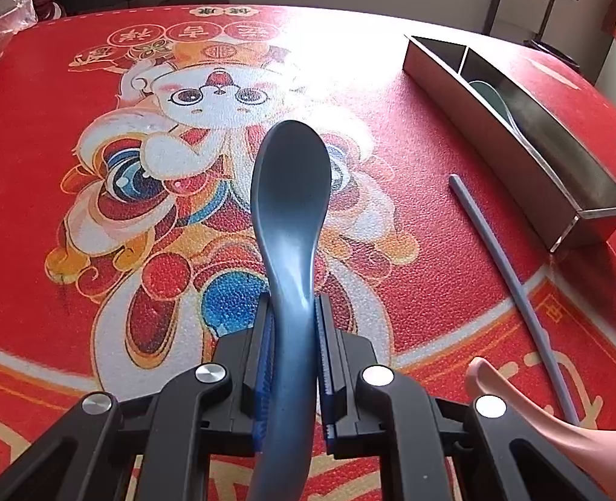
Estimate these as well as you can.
Is the blue spoon seen at <289, 229> farther from the camera than the spot at <292, 447>? Answer yes or no. Yes.
Is the spot at <26, 323> farther from the camera than the spot at <277, 423>? Answer yes or no. Yes.
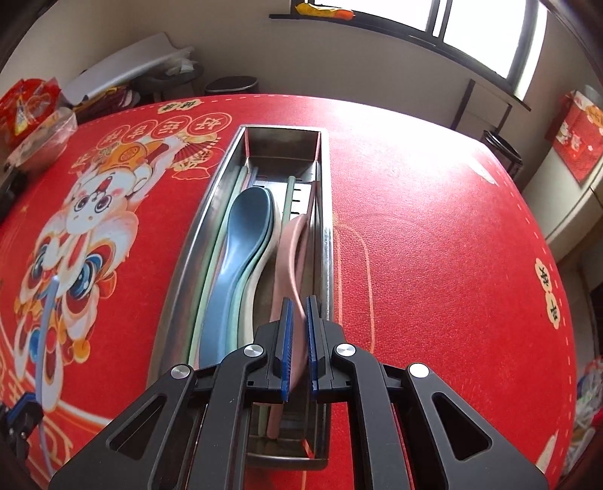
Is the pink spoon seen at <290, 256> farther from the camera than the spot at <347, 243>? Answer yes or no. No.
Is the spot at <191, 398> farther from the camera than the steel utensil tray seen at <327, 241>? Answer yes or no. No.
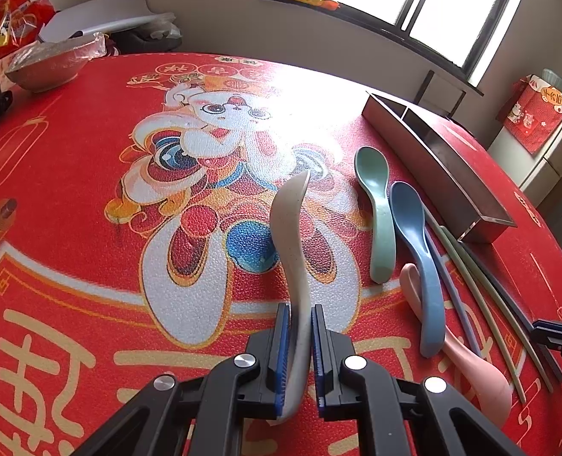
Is the green spoon seen at <377, 198> farther from the camera than the spot at <319, 312>? Answer yes or no. Yes.
Is the spot at <351, 58> farther from the camera than the spot at <230, 254>? Answer yes or no. Yes.
